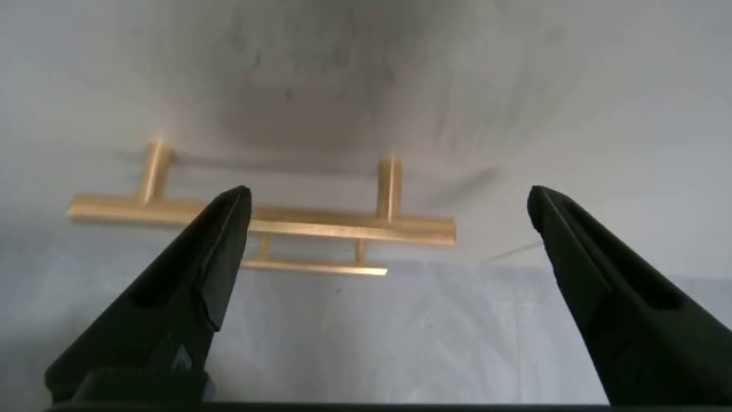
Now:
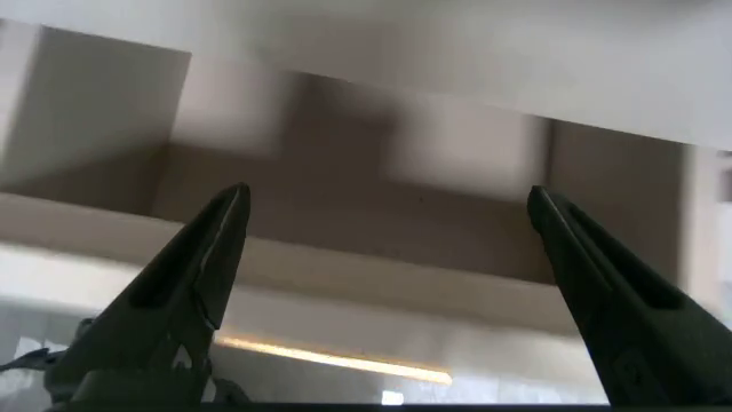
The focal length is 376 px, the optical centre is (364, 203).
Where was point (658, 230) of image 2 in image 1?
out of view
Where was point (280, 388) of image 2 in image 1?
out of view
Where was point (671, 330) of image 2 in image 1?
on the gripper
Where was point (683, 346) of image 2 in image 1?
on the gripper
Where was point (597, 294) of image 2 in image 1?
on the gripper
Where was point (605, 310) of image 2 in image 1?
on the gripper
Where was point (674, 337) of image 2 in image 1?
on the gripper
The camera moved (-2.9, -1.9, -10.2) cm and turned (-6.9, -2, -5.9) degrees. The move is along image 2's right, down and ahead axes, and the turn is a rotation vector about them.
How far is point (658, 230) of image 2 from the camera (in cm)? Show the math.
Same point in image 1: out of view, so can't triangulate
Depth ≈ 17.8 cm
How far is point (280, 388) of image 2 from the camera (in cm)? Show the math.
Same point in image 1: out of view, so can't triangulate
Depth ≈ 25.4 cm
